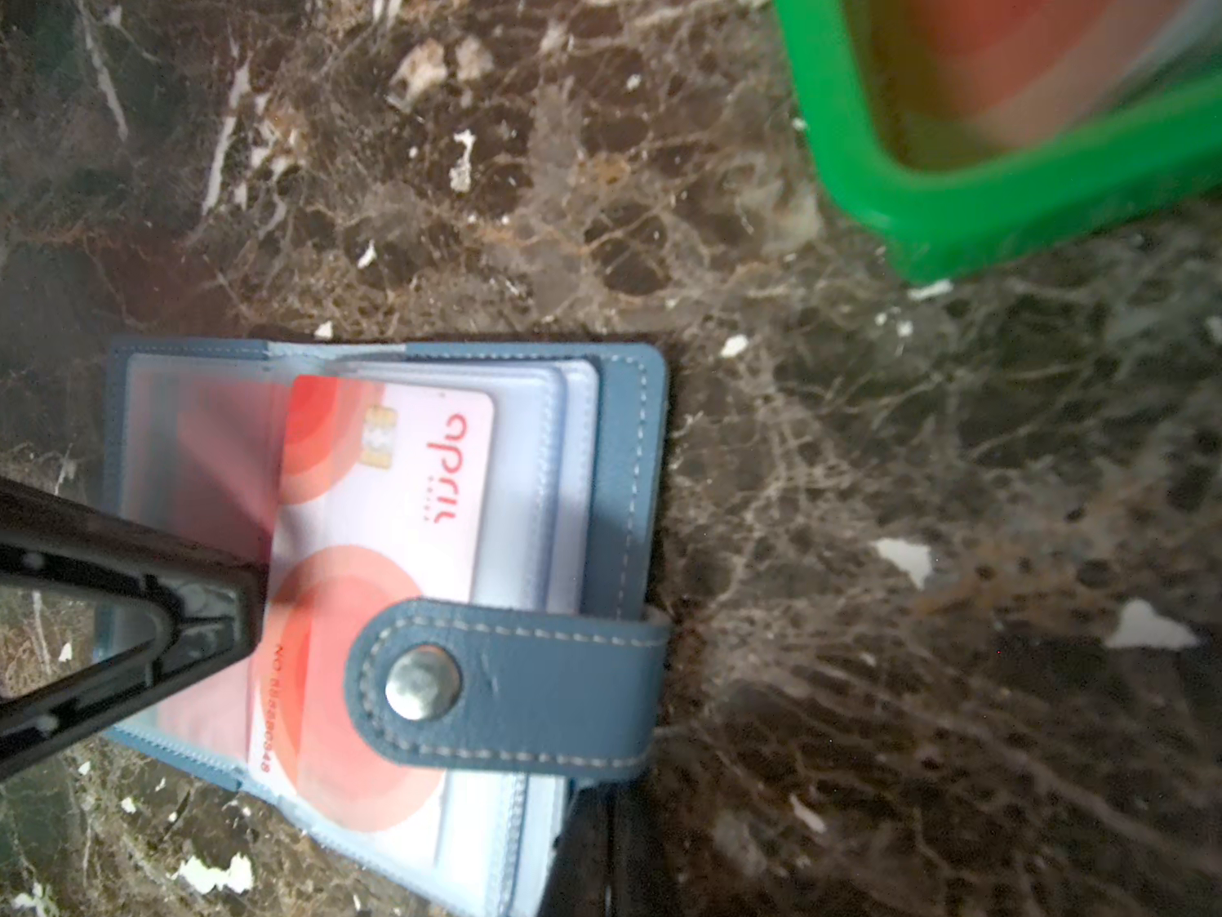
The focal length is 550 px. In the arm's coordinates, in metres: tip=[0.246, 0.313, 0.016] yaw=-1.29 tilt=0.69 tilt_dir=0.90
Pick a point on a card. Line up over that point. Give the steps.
Card: pixel (378, 519)
Going straight down, the gripper lands at: (605, 812)
Gap right in the image ≈ -0.047 m
Gap up in the image ≈ 0.048 m
Image right, in the arm's axes = (cos(yaw), sin(yaw)) = (cos(-1.29), sin(-1.29)) = (0.277, -0.961)
Image up, in the arm's axes = (-sin(yaw), cos(yaw)) = (0.961, 0.277)
Move = gap right * image right + gap up * image up = -0.047 * (0.277, -0.961) + 0.048 * (0.961, 0.277) = (0.033, 0.058) m
Target = tip + move = (0.246, 0.313) + (0.033, 0.058) = (0.279, 0.371) m
Distance to move = sqrt(0.033^2 + 0.058^2) = 0.067 m
Lined up before the move (within 0.02 m)? 0.067 >= 0.02, so no
